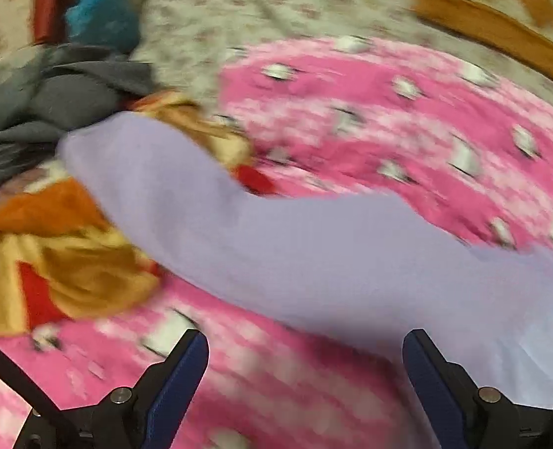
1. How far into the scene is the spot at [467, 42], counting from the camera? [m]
0.338 m
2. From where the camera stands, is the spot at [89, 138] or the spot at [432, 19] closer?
The spot at [89, 138]
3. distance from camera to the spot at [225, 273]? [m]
0.230 m
